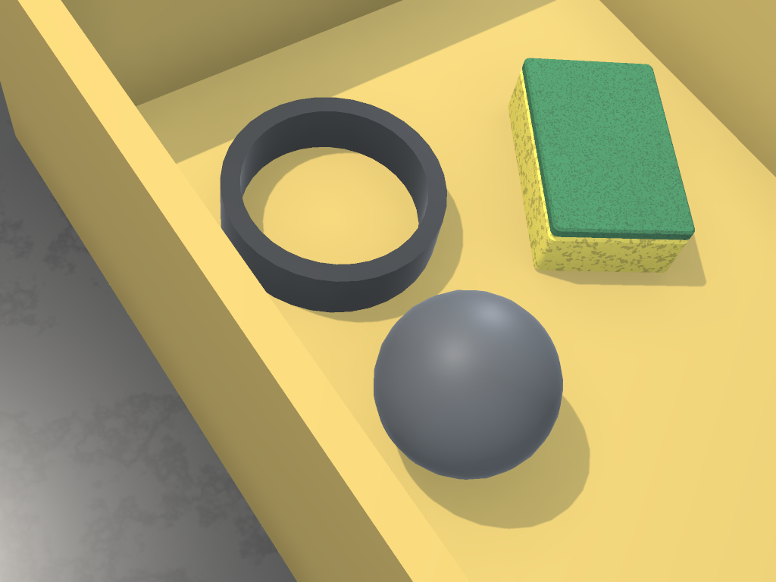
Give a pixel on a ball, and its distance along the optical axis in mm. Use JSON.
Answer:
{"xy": [467, 384], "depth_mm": 320}

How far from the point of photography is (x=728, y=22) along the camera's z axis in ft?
1.480

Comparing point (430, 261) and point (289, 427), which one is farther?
point (430, 261)

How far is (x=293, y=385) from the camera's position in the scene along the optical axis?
0.252 meters

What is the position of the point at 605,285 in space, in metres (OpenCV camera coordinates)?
(0.092, -0.002, 0.423)

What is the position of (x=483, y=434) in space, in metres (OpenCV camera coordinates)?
(0.031, 0.047, 0.323)

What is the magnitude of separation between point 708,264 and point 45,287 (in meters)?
0.279

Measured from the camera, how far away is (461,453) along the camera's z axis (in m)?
0.327

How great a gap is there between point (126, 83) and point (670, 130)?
9.88 inches

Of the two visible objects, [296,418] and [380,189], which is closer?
[296,418]

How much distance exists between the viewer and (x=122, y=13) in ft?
1.276

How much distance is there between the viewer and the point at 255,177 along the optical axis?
1.399ft

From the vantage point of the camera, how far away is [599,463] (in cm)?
38.1

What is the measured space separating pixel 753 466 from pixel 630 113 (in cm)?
15.6

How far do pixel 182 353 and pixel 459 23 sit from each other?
0.793 feet

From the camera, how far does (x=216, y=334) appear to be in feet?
0.928

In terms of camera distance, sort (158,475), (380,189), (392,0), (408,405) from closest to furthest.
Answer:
(408,405) → (158,475) → (380,189) → (392,0)

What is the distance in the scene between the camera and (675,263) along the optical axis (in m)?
0.435
